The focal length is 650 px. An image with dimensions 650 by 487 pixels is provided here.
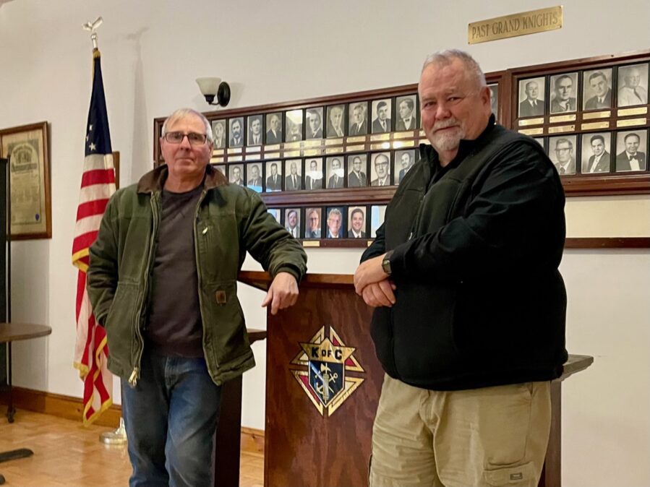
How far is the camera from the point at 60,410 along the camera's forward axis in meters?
4.38

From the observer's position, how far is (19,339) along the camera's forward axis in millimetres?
3257

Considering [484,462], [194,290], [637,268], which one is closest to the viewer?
[484,462]

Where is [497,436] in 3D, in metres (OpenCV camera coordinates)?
(0.34, 0.38, 1.29)

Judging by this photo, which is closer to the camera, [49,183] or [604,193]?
[604,193]

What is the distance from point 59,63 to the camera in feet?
14.5

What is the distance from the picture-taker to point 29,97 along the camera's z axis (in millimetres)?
4607

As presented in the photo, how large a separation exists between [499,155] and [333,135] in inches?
81.2

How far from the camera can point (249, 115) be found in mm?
3592

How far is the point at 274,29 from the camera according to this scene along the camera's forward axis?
3.53 metres

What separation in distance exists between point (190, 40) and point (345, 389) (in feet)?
8.94

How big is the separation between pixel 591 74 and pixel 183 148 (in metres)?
1.73

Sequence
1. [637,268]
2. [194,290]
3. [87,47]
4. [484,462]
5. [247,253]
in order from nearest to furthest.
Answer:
[484,462], [194,290], [637,268], [247,253], [87,47]

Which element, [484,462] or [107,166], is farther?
[107,166]

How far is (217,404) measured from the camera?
188 cm

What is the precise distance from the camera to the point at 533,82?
2779 millimetres

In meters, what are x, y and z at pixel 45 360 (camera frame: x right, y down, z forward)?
(-1.94, 0.81, 4.51)

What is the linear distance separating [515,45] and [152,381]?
2.08 metres

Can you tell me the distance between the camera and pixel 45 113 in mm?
4517

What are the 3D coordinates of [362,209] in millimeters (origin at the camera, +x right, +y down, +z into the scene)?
(186, -167, 3228)

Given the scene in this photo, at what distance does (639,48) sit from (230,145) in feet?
6.90

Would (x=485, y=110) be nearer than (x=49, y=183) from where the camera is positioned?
Yes

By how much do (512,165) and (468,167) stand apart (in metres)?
0.11
